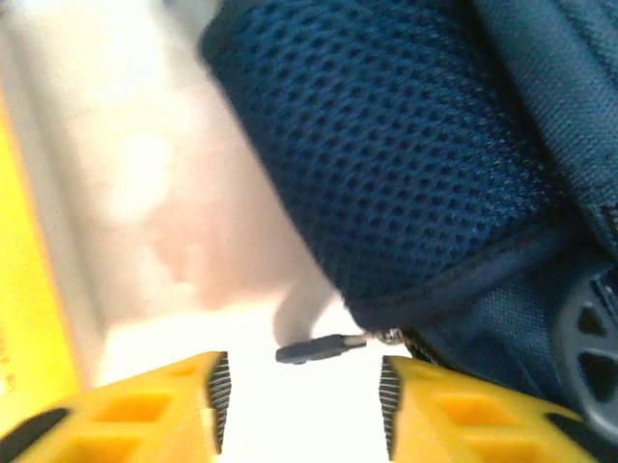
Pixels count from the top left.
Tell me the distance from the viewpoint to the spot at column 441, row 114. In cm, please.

The camera is 6.9 centimetres from the spot at column 441, row 114.

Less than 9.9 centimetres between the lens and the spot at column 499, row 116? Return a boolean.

True

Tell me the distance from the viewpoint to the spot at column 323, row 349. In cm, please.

Depth: 11.2 centimetres.

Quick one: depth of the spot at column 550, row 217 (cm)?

That's 6.6 centimetres.

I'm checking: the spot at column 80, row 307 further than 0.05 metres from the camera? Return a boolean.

True

